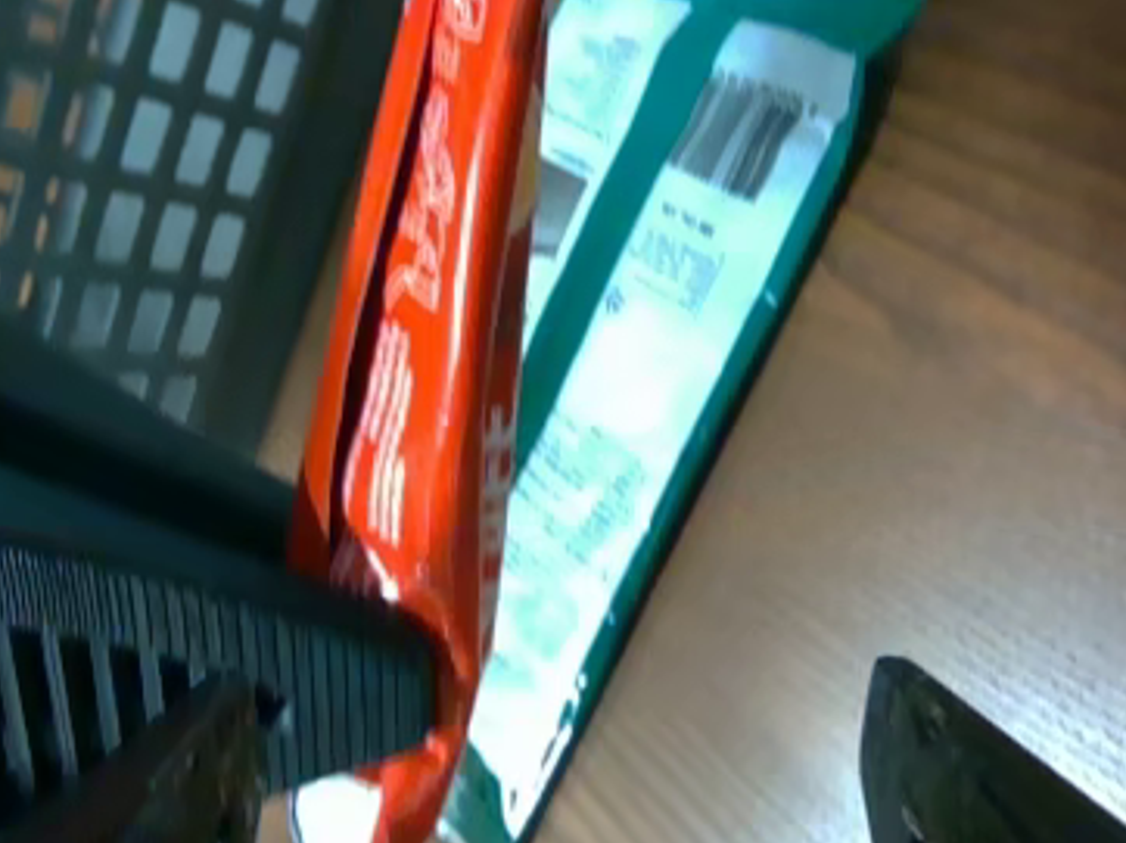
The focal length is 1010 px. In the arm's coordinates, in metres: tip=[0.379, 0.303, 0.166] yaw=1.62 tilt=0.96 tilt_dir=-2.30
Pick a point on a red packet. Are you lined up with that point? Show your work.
Red packet: at (405, 480)
Where the gripper would land if it went straight down: (542, 753)
Error right in the picture ≈ -0.011 m
Error up in the picture ≈ 0.026 m
Picture right, in the arm's axes = (cos(yaw), sin(yaw)) = (cos(1.62), sin(1.62)) = (-0.049, 0.999)
Picture up, in the arm's axes = (-sin(yaw), cos(yaw)) = (-0.999, -0.049)
Move = error right × picture right + error up × picture up = -0.011 × (-0.049, 0.999) + 0.026 × (-0.999, -0.049) = (-0.025, -0.012) m
Target = tip + move = (0.379, 0.303) + (-0.025, -0.012) = (0.354, 0.291) m
Length of the move = √((-0.025)² + (-0.012)²) = 0.028 m
Lined up (within 0.02 m)? 0.028 ≥ 0.02, so no
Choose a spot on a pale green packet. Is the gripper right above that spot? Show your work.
Pale green packet: at (723, 45)
Where the gripper would land if it went straight down: (542, 753)
Error right in the picture ≈ -0.085 m, ignoring height (the point only appears right of the landing spot because of the viewpoint)
Error up in the picture ≈ 0.166 m
Picture right, in the arm's axes = (cos(yaw), sin(yaw)) = (cos(1.62), sin(1.62)) = (-0.049, 0.999)
Picture up, in the arm's axes = (-sin(yaw), cos(yaw)) = (-0.999, -0.049)
Move = error right × picture right + error up × picture up = -0.085 × (-0.049, 0.999) + 0.166 × (-0.999, -0.049) = (-0.162, -0.093) m
Target = tip + move = (0.379, 0.303) + (-0.162, -0.093) = (0.217, 0.210) m
Length of the move = √((-0.162)² + (-0.093)²) = 0.187 m
Lined up (within 0.02 m)? 0.187 ≥ 0.02, so no
